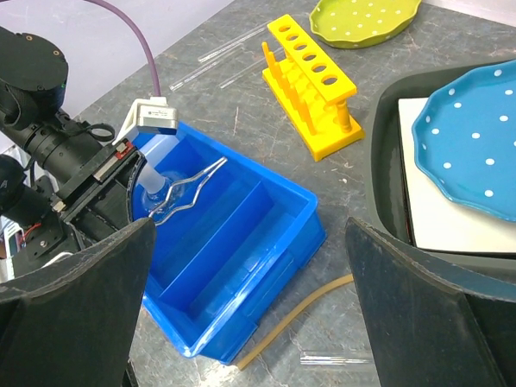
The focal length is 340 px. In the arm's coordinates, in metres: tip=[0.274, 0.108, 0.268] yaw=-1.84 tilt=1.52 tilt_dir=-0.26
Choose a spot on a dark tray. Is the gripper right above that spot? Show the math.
Dark tray: at (385, 173)
Going straight down, the gripper lands at: (330, 345)
Offset right in the image ≈ 0.098 m
Offset up in the image ≈ 0.184 m
Image right, in the arm's axes = (cos(yaw), sin(yaw)) = (cos(-1.84), sin(-1.84)) = (-0.266, -0.964)
Image up, in the arm's axes = (-sin(yaw), cos(yaw)) = (0.964, -0.266)
Move = offset right × image right + offset up × image up = 0.098 × (-0.266, -0.964) + 0.184 × (0.964, -0.266) = (0.151, -0.143) m
Target = tip + move = (0.274, 0.108) + (0.151, -0.143) = (0.425, -0.035) m
Length of the move = √(0.151² + (-0.143)²) = 0.208 m
Lined up (within 0.02 m)? 0.208 ≥ 0.02, so no
